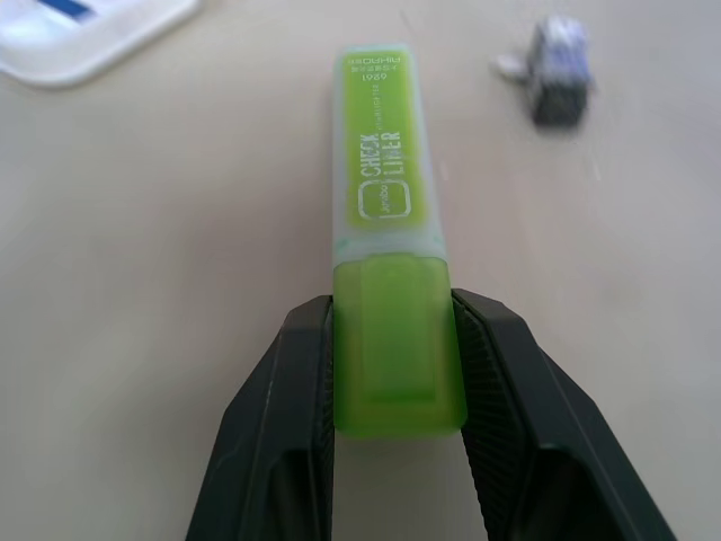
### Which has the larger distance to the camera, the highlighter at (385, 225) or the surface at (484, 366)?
Probably the highlighter at (385, 225).

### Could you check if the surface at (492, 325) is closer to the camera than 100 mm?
Yep

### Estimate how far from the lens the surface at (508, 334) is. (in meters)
It's roughly 0.070 m from the lens.

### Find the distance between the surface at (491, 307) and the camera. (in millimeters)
The depth is 81 mm.

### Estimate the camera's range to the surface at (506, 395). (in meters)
Somewhere near 0.062 m.

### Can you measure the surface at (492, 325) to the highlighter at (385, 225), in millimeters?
roughly 33 mm

